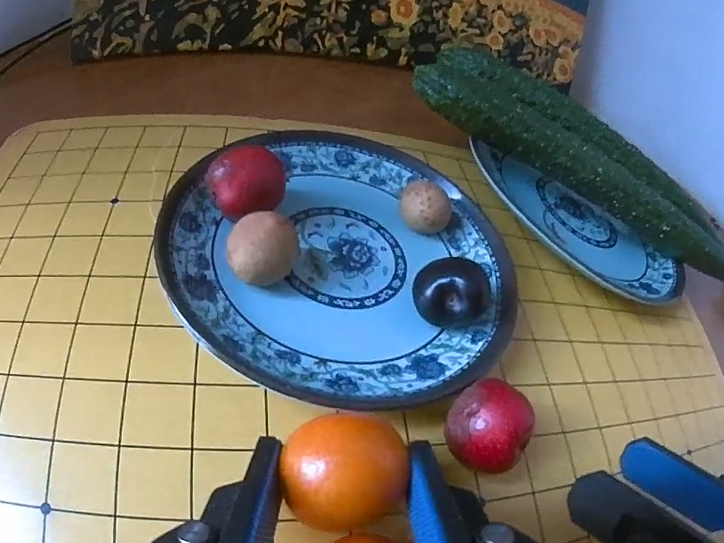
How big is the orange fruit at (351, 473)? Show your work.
Real span ~ 3.3 cm
Edges: (279, 473), (408, 473)
Apparent span = 408 - 279 = 129 px
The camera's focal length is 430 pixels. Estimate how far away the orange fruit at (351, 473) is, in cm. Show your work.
Distance from the camera = focal length * real span / apparent span = 430 * 3.3 / 129 = 11.0 cm
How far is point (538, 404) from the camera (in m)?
0.164
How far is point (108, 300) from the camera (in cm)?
14.5
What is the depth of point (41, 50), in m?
0.257
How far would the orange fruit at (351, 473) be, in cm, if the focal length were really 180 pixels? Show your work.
Distance from the camera = focal length * real span / apparent span = 180 * 3.3 / 129 = 4.6 cm
